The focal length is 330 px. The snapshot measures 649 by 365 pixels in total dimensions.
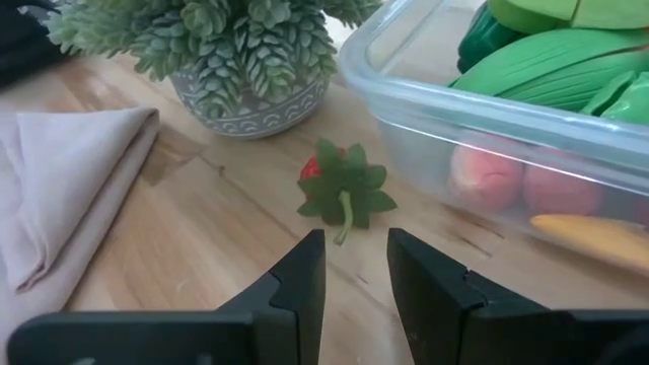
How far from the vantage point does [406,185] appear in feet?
0.522

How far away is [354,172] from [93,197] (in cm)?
14.1

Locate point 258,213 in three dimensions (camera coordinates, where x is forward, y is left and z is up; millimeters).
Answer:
(165, 34, -14)

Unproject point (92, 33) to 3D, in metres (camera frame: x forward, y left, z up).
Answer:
(0.126, 0.090, 0.058)

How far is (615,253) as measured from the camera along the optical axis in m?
0.110

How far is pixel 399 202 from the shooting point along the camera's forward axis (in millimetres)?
153

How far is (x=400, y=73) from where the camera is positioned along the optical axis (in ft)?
0.719

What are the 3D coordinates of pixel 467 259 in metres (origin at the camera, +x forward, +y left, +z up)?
(0.130, -0.056, -0.029)

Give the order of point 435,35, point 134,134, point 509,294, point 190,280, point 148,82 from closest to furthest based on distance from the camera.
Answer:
point 509,294 → point 190,280 → point 134,134 → point 435,35 → point 148,82

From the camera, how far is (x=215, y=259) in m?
0.152

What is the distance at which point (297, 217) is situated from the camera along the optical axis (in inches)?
6.25

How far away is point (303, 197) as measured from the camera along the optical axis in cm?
16.6

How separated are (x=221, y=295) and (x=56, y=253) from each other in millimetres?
80

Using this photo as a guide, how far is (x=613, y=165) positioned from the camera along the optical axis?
72 mm

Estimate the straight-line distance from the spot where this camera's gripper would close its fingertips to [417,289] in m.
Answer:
0.033

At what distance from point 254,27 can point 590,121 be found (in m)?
0.113

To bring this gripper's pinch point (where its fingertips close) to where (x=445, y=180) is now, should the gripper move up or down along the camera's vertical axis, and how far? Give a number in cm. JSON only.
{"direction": "up", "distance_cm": 2.0}

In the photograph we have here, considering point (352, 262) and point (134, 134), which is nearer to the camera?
point (352, 262)

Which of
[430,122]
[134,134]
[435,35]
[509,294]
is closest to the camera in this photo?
[509,294]

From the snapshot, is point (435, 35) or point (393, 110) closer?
point (393, 110)

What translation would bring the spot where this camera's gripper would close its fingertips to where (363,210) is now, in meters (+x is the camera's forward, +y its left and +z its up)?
(0.031, -0.005, 0.008)

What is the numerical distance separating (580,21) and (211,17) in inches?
5.58

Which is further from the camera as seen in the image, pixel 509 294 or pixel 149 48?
pixel 149 48

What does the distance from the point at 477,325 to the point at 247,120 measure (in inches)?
5.86

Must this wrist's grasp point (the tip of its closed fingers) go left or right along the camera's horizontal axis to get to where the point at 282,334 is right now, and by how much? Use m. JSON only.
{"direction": "left", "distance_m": 0.017}

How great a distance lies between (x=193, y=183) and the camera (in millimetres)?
189

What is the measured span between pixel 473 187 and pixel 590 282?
0.169 ft
